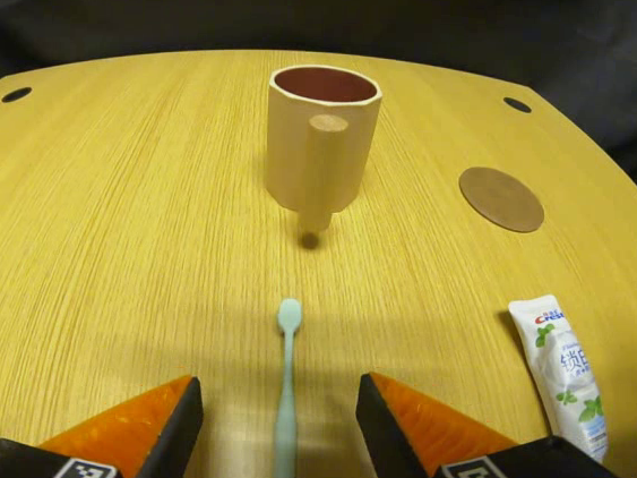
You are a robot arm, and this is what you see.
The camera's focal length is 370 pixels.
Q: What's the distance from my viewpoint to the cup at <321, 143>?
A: 18.1 centimeters.
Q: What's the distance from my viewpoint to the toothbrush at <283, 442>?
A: 14.5 centimeters.
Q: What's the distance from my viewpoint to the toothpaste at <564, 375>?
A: 16.1 centimeters.
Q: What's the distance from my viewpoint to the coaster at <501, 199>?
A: 29.7 centimeters.
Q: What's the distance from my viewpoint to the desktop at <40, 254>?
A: 19.6 centimeters.
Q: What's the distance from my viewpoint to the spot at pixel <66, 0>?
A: 36.7 centimeters.
